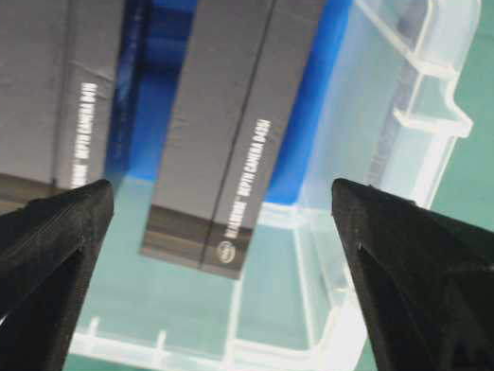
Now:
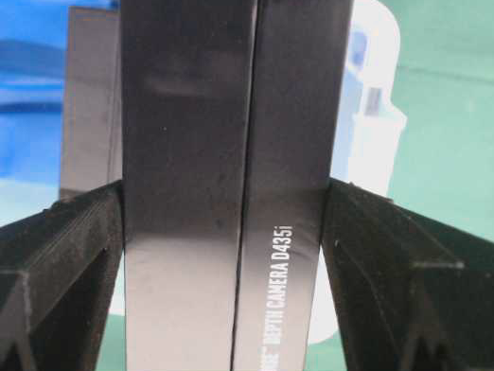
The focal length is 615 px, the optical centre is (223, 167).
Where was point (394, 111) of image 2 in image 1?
[455, 112]
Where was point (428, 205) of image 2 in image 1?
[449, 201]
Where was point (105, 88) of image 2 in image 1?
[52, 47]
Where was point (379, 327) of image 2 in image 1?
on the gripper
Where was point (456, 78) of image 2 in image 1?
out of view
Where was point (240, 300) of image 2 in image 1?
out of view
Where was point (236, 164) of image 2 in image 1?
out of view
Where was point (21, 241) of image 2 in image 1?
on the gripper
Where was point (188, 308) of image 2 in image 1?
out of view
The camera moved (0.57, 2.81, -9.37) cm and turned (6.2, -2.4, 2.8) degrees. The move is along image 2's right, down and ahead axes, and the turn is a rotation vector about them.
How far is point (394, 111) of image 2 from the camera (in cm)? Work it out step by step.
Same point in image 1: (455, 112)
Lens distortion: small
Corrected for the turn = (455, 112) rotated by (-6.2, 2.4, -2.8) degrees = (482, 166)
Disparity in x = 482 - 394 = 88 px
Pixels from centre = 482 - 223 = 259 px
Depth = (focal length × move right - pixels from centre × move ahead) / disparity = (615 × 0.57 - 259 × (-9.37)) / 88 = (350.55 - (-2426.83)) / 88 = 2777.38 / 88 = 31.6 cm
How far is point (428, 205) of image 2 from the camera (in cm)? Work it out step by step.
Same point in image 1: (449, 201)
Lens distortion: small
Corrected for the turn = (449, 201) rotated by (-6.2, 2.4, -2.8) degrees = (485, 257)
Disparity in x = 485 - 428 = 57 px
Pixels from centre = 485 - 223 = 262 px
Depth = (focal length × move right - pixels from centre × move ahead) / disparity = (615 × 0.57 - 262 × (-9.37)) / 57 = (350.55 - (-2454.94)) / 57 = 2805.49 / 57 = 49.2 cm
